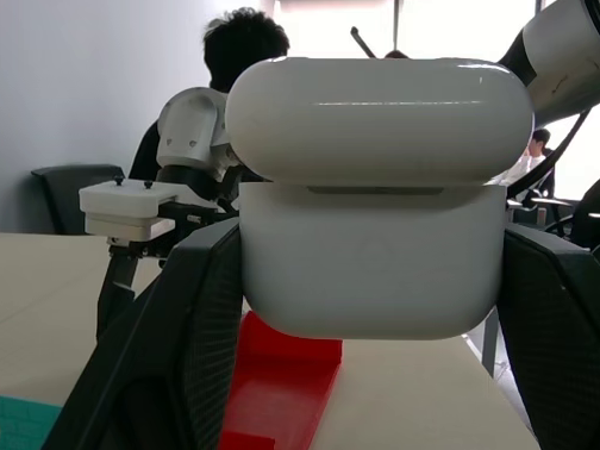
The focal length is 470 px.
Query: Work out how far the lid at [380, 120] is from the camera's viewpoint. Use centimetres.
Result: About 7.5 centimetres.
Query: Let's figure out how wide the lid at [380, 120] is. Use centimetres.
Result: About 2.1 centimetres.
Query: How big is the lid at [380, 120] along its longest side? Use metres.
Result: About 0.051 metres.
